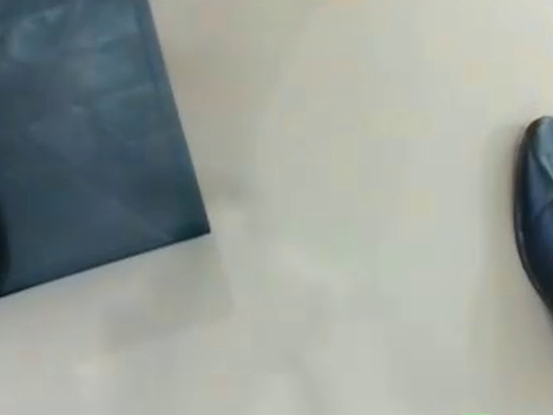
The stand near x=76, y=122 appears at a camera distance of 378 mm.
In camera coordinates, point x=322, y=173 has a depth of 484 mm.
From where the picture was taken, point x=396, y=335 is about 479 mm away.
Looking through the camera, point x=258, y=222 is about 473 mm away.
